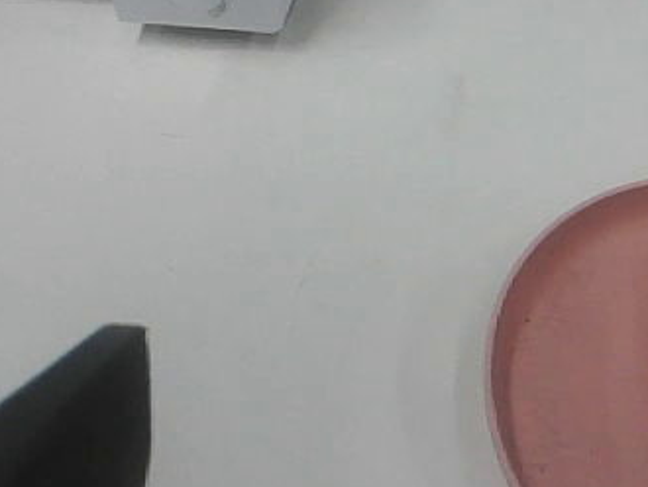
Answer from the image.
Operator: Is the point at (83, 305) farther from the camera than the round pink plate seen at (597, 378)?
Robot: yes
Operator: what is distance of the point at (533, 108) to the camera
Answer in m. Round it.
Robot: 0.49 meters
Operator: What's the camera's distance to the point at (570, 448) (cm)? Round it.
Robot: 36 centimeters
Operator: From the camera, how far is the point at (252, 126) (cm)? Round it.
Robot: 49 centimeters
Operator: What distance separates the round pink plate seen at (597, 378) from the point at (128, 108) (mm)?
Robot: 273 millimeters
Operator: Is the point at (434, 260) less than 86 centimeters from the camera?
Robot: yes
